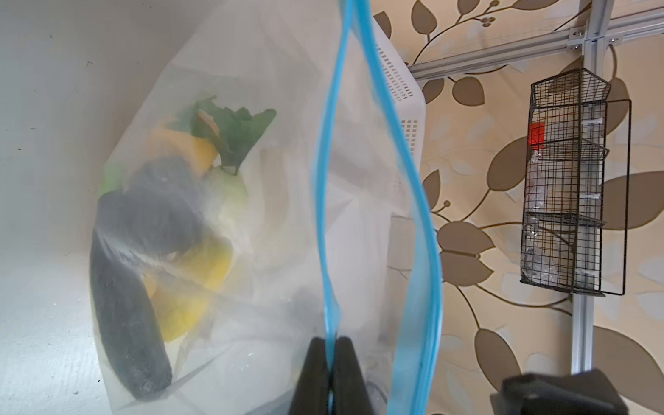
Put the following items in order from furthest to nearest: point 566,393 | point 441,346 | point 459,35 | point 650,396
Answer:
point 441,346, point 459,35, point 650,396, point 566,393

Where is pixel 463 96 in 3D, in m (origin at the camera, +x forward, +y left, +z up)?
(0.761, -0.359, 0.285)

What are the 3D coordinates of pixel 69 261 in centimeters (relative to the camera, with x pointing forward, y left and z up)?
(26.2, 24.2, -4.6)

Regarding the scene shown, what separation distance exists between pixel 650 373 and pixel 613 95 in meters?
0.489

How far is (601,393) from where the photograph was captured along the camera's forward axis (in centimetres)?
15.3

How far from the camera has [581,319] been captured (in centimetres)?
55.7

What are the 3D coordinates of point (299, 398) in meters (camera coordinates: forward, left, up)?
(0.071, 0.008, -0.043)

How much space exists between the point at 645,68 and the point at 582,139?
18.3cm

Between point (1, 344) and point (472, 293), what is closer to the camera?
point (1, 344)

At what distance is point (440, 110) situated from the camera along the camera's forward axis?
0.795 meters

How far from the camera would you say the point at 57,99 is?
245 mm

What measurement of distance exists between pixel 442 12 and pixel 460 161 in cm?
33.5

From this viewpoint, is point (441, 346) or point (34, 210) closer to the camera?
point (34, 210)

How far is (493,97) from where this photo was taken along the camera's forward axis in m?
0.715

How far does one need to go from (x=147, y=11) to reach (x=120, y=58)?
5.9 cm

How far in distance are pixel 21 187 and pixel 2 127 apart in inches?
1.79

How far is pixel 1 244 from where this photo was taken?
0.750ft

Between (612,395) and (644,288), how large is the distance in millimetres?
559

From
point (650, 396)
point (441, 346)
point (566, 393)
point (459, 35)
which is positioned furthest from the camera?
point (441, 346)

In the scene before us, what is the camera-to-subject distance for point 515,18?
1.958 feet

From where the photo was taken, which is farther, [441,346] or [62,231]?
[441,346]

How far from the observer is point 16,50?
8.77 inches

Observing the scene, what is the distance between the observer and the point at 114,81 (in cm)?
27.4
